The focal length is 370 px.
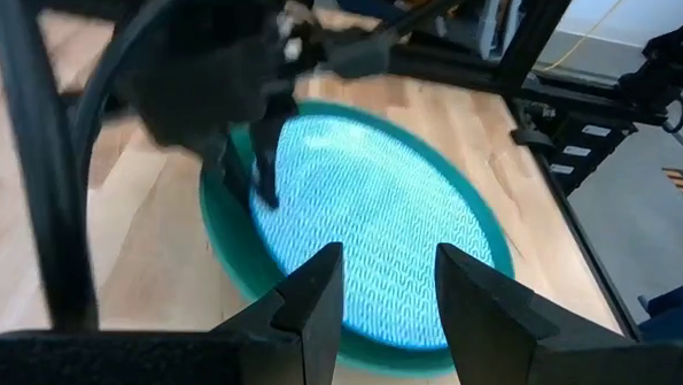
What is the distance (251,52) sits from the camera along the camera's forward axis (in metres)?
0.137

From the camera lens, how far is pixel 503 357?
0.064 m

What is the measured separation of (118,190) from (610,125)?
0.681 m

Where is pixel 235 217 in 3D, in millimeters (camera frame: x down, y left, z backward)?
(17, 69, -242)

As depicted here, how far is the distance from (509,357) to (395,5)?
138.3 cm

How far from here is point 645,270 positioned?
1.380m

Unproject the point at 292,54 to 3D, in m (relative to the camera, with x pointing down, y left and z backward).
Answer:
(-0.076, 0.027, -0.205)

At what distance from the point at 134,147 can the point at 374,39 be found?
263 millimetres

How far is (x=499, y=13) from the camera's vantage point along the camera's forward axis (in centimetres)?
109.2

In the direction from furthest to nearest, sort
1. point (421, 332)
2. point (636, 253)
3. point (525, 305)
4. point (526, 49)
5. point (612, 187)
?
point (612, 187), point (636, 253), point (526, 49), point (421, 332), point (525, 305)

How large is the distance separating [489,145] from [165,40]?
420mm

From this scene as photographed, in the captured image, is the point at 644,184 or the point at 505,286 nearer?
the point at 505,286

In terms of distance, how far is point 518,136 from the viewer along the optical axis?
1.603 feet

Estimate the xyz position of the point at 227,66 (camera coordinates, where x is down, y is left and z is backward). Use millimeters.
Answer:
(-46, 42, -137)

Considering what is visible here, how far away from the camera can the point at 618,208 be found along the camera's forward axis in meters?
1.606

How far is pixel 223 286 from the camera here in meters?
0.274

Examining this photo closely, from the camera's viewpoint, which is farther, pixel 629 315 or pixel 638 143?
pixel 638 143

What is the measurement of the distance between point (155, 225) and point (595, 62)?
319.0cm

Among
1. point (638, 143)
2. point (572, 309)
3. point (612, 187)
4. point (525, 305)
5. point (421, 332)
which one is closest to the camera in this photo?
point (525, 305)

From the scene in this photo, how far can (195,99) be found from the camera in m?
0.144

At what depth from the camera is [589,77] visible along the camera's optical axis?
622 millimetres

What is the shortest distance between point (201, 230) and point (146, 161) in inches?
3.78

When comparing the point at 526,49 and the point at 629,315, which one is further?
the point at 526,49
